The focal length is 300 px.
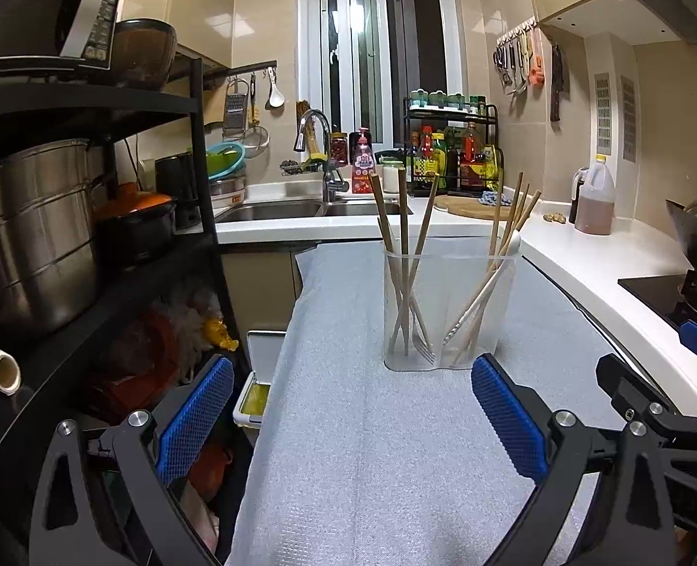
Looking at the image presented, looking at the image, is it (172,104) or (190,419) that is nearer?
(190,419)

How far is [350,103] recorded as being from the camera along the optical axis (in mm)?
1221

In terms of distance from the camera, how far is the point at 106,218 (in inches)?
18.18

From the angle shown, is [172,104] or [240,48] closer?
[172,104]

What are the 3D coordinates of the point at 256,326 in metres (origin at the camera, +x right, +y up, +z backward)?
(-0.298, -0.144, -0.936)

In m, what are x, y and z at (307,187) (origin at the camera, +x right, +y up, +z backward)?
(-0.185, 0.426, -1.278)

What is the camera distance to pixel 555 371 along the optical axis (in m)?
0.313

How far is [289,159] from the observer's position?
123.5 cm

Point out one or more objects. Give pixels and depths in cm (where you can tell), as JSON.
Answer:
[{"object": "black shelf rack", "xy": [197, 159], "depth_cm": 66.3}, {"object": "fork", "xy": [418, 340], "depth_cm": 33.9}, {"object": "clear two-compartment holder", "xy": [447, 312]}]

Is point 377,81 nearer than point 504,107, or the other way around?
point 504,107

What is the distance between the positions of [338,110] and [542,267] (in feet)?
3.760

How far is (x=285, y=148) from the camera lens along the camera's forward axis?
3.988 ft

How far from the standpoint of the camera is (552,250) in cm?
56.6

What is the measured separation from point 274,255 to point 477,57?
4.122 ft

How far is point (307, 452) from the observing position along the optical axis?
0.832ft

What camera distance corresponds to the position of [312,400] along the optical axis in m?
0.318

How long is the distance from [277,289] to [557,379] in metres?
0.751

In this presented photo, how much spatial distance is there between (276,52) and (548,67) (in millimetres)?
1119
